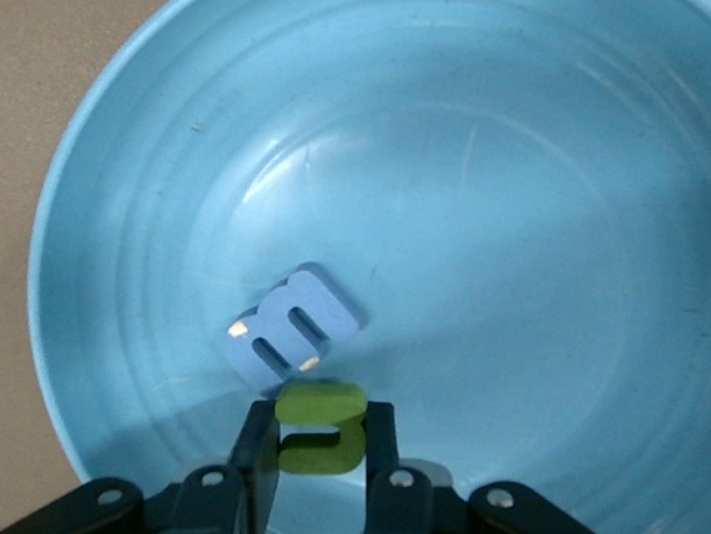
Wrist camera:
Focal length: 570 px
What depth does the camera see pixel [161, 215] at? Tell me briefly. Depth: 0.16 m.
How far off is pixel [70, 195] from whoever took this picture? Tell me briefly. It's 0.14 m away.
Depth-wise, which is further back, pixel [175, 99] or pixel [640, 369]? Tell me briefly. It would be pixel [640, 369].
